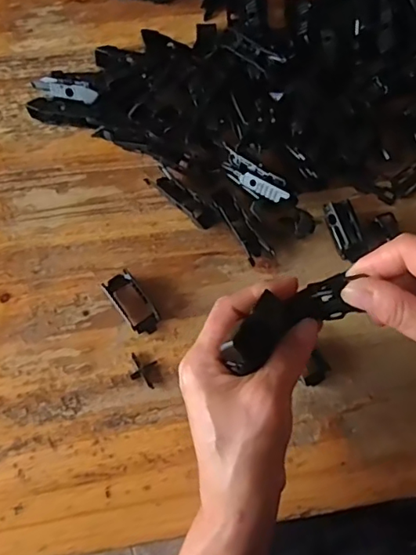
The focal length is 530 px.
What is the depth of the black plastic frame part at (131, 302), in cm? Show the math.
Endpoints: (113, 276), (153, 333)
Real size ~ 5.0 cm
Size in pixels = sqrt((153 - 113)**2 + (333 - 276)**2) = 70 px
Depth = focal length * real size / size in pixels = 530 * 5.0 / 70 = 37.9 cm
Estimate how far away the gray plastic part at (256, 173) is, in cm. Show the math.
Endpoints: (226, 154), (294, 197)
Real size ~ 6.3 cm
Size in pixels = sqrt((294 - 226)**2 + (197 - 154)**2) = 80 px
Depth = focal length * real size / size in pixels = 530 * 6.3 / 80 = 41.7 cm
